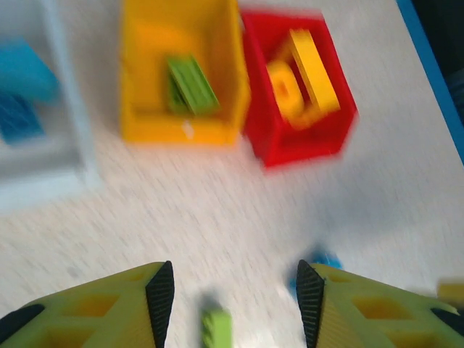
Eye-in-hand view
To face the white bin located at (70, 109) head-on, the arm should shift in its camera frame up.
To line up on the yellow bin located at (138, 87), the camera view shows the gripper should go up.
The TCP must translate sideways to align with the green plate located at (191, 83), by 5 cm to the left.
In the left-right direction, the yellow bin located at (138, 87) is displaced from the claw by 11 cm to the left.
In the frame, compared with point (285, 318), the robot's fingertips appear higher.
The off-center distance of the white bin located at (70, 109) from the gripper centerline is 13 cm to the left.
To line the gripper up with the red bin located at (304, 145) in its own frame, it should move 8 cm to the right and 5 cm down.
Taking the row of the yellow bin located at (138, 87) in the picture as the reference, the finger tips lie below it.
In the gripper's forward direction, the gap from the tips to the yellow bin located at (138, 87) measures 26 cm.
